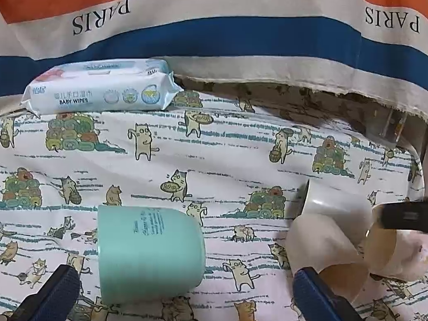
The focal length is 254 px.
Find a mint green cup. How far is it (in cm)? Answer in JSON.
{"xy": [149, 251], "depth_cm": 19.0}
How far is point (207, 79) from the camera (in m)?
0.379
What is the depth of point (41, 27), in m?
0.288
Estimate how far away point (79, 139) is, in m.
0.313
